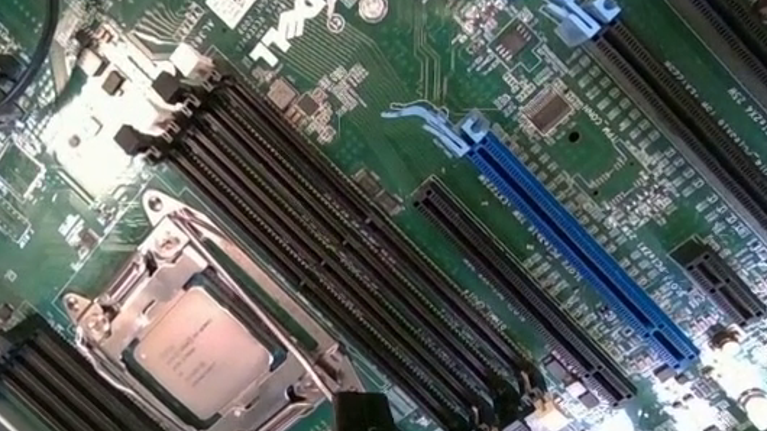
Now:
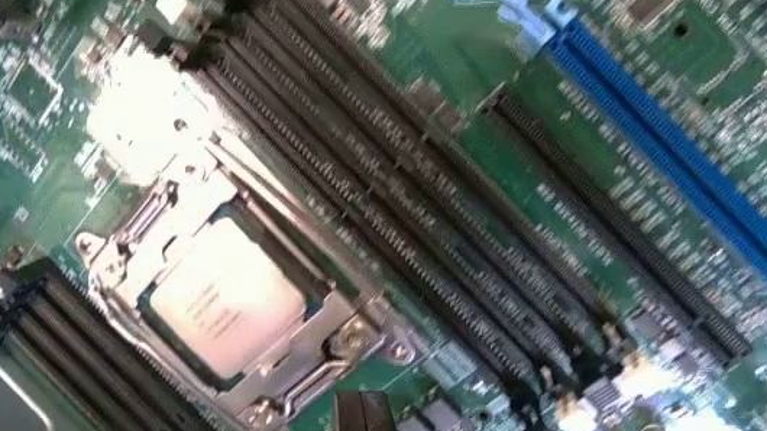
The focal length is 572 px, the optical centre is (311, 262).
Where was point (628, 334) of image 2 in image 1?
[540, 379]
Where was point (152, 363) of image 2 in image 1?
[137, 404]
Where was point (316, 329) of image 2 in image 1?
[281, 376]
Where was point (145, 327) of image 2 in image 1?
[129, 376]
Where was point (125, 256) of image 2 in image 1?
[109, 315]
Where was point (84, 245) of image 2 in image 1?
[71, 303]
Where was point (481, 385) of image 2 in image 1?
[423, 419]
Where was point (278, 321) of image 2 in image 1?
[248, 370]
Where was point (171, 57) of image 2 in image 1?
[146, 154]
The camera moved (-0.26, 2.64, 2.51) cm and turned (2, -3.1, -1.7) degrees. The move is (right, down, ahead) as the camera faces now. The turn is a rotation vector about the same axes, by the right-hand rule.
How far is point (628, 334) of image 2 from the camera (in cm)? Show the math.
Same point in image 1: (540, 379)
Lens distortion: small
Corrected for the turn = (540, 379) rotated by (-2, 3.1, 1.7) degrees = (575, 410)
Disparity in y = 410 - 334 = 76 px
Pixels from centre = 410 - 262 = 148 px
Depth = (focal length * move down - pixels from centre * move ahead) / disparity = (572 * 2.64 - 148 * 2.51) / 76 = (1510.08 - 371.48) / 76 = 1138.6 / 76 = 15.0 cm
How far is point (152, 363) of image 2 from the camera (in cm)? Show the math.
Same point in image 1: (137, 404)
Lens distortion: small
Corrected for the turn = (137, 404) rotated by (-2, 3.1, 1.7) degrees = (165, 418)
Disparity in y = 418 - 363 = 55 px
Pixels from centre = 418 - 262 = 156 px
Depth = (focal length * move down - pixels from centre * move ahead) / disparity = (572 * 2.64 - 156 * 2.51) / 55 = (1510.08 - 391.56) / 55 = 1118.52 / 55 = 20.3 cm
